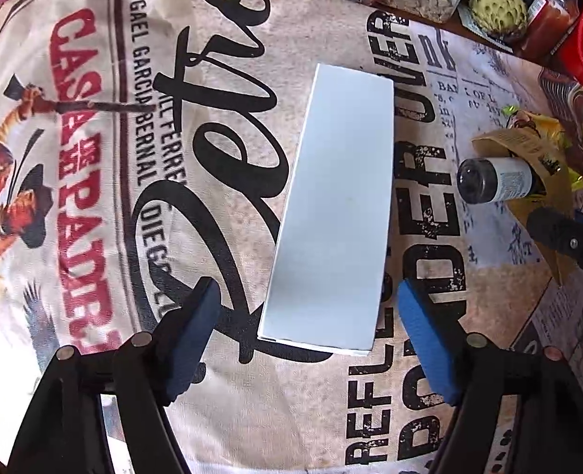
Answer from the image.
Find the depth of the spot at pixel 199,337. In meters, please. The spot at pixel 199,337 sits about 0.086 meters away.
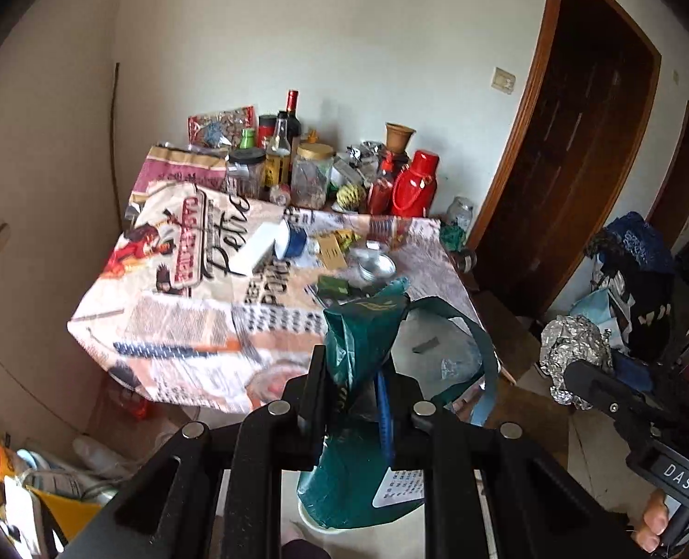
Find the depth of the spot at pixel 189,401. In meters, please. The spot at pixel 189,401 sits about 0.468 meters away.
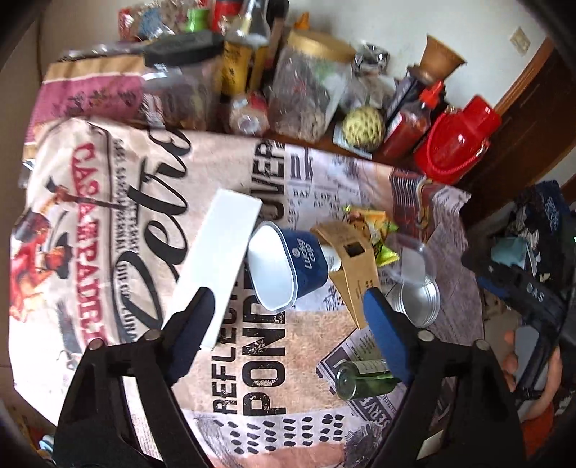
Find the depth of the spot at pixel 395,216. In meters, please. The spot at pixel 395,216 sits about 0.292 meters away.
